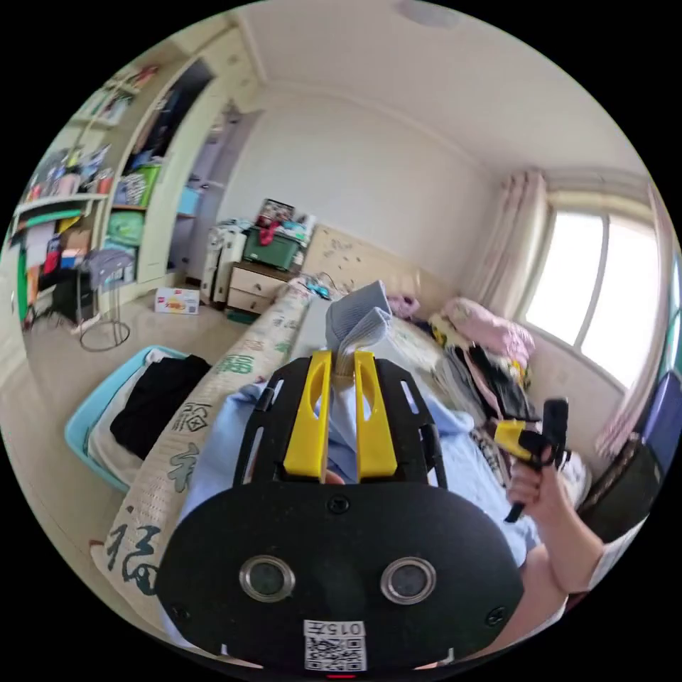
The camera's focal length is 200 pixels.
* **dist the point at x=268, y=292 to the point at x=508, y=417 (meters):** 1.66
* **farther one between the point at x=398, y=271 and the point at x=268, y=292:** point at x=398, y=271
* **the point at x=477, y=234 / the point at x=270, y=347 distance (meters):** 2.70
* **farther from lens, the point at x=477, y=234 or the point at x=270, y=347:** point at x=477, y=234
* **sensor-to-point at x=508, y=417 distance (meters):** 0.46
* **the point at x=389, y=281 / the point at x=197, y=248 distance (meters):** 2.19
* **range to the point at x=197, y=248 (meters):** 1.71
